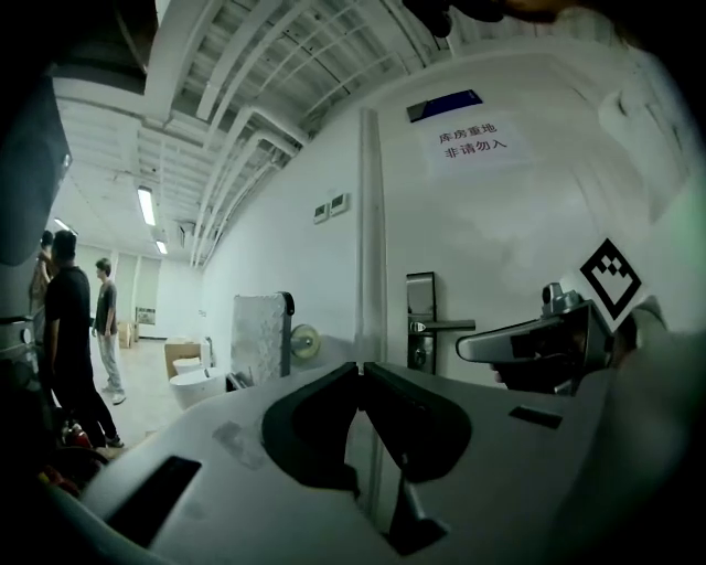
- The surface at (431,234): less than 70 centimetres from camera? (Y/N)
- Y
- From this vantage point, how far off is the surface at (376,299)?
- About 48.2 centimetres.
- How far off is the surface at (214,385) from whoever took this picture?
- I'd say 130.4 centimetres.
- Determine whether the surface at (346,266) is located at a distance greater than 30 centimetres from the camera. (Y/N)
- Y
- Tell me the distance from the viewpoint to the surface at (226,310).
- The camera is 163.7 centimetres from the surface at (226,310).
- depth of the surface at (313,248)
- 73.4 centimetres from the camera.
